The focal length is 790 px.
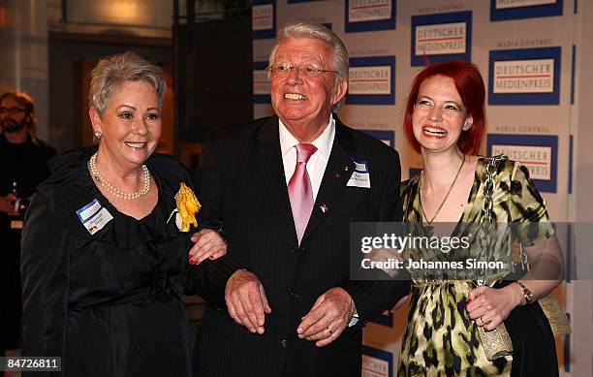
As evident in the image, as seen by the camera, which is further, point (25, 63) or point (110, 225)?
point (25, 63)

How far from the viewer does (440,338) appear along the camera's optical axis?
3.09 metres

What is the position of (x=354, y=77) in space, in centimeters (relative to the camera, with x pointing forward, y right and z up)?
(621, 45, 88)

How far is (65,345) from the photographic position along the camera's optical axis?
9.35 ft

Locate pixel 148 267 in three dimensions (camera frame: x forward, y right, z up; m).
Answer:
(2.95, -0.55, -0.29)

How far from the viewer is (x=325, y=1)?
6426 mm

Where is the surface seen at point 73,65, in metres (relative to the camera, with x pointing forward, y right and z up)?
(14.14, -4.00, 2.20)

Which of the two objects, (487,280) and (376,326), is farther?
(376,326)

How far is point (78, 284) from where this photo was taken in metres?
2.82

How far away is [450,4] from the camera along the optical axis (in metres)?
5.41

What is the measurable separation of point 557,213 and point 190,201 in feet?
8.58

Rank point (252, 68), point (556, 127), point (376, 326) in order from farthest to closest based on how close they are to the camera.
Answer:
point (252, 68) > point (376, 326) > point (556, 127)

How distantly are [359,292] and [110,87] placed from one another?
1.21 m

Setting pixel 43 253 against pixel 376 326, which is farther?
pixel 376 326

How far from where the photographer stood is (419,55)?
5.63 meters

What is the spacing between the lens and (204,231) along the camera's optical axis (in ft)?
10.2

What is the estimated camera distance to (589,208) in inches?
185

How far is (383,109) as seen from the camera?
234 inches

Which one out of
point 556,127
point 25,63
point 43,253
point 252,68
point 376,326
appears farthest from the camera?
point 25,63

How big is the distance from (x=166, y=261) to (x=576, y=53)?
2904 mm

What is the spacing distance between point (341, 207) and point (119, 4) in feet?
34.1

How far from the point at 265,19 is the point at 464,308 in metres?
4.58

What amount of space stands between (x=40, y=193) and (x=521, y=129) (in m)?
3.19
